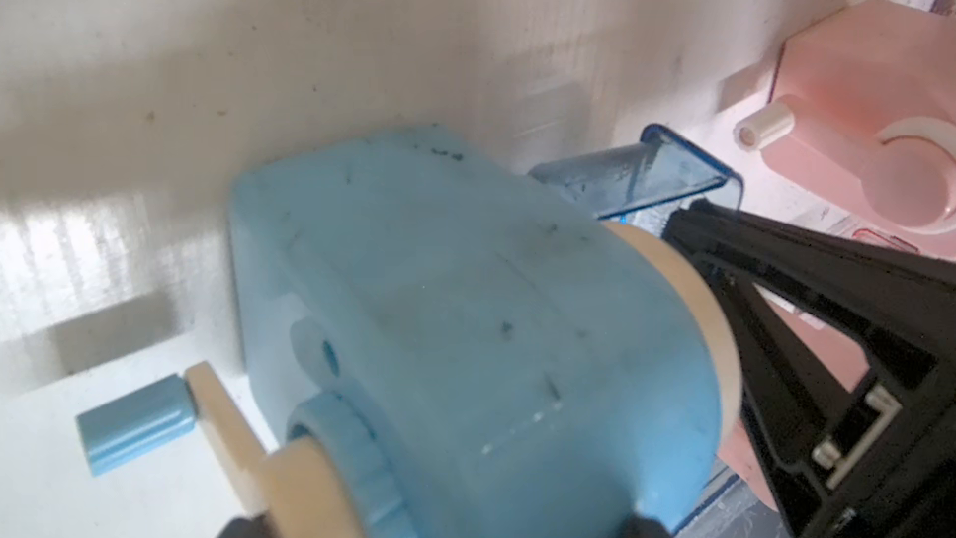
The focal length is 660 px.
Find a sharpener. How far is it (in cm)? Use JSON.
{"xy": [474, 366], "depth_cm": 9.1}
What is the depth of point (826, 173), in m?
0.234
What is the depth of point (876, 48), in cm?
22.4
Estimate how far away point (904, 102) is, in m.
0.209
